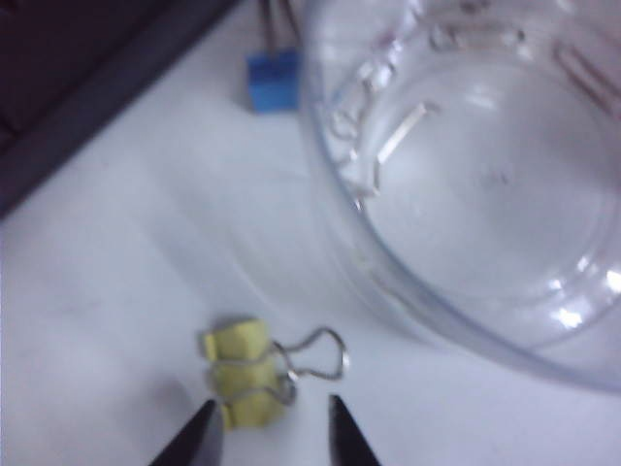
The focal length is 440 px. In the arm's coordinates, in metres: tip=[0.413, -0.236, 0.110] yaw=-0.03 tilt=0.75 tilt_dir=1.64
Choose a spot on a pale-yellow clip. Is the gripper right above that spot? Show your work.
Pale-yellow clip: pixel (245, 375)
Where the gripper would land: (294, 394)
Error right in the image ~ -0.013 m
Error up in the image ~ 0.006 m
Image right, in the arm's axes = (cos(yaw), sin(yaw)) = (cos(-0.03), sin(-0.03)) = (1.000, -0.030)
Image up, in the arm's axes = (-sin(yaw), cos(yaw)) = (0.030, 1.000)
Move = error right * image right + error up * image up = -0.013 * (1.000, -0.030) + 0.006 * (0.030, 1.000) = (-0.013, 0.006) m
New position = tip + move = (0.413, -0.236) + (-0.013, 0.006) = (0.400, -0.230) m
Distance to move = sqrt((-0.013)**2 + 0.006**2) = 0.014 m
Lined up (within 0.02 m)? 0.014 < 0.02, so yes
